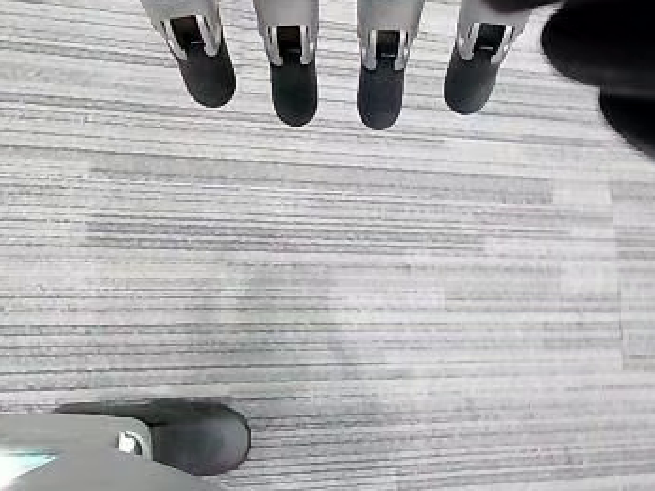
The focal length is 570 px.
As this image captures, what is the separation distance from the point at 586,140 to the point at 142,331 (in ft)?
1.790

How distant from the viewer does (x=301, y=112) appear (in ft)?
0.576

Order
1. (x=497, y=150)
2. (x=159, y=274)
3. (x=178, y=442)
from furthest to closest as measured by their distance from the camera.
(x=497, y=150) → (x=159, y=274) → (x=178, y=442)

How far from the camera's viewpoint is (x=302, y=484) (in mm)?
593

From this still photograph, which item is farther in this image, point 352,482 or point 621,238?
point 621,238

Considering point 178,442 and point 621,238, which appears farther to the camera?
point 621,238

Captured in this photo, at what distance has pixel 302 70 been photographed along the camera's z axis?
0.162 meters

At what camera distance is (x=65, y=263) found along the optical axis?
58.1 cm

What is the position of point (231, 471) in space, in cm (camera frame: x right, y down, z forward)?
(-9.4, 22.4, 57.5)

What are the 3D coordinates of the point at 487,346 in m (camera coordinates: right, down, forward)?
(0.178, 0.112, 0.627)

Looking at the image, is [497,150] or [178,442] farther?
[497,150]

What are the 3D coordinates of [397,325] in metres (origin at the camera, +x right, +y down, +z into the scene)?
(0.076, 0.087, 0.618)

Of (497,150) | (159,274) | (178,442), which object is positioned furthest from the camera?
(497,150)

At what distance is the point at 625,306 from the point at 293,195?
1.335 ft

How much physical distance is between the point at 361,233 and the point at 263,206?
10.9 centimetres

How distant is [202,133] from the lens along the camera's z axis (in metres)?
0.615

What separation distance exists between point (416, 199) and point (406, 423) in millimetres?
244

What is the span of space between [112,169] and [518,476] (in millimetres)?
541

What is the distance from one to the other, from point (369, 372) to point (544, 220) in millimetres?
270

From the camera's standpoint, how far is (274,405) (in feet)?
1.944

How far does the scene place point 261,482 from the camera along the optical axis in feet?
1.928

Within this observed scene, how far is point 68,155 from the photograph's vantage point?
0.595 metres

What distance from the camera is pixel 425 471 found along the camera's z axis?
61.0cm
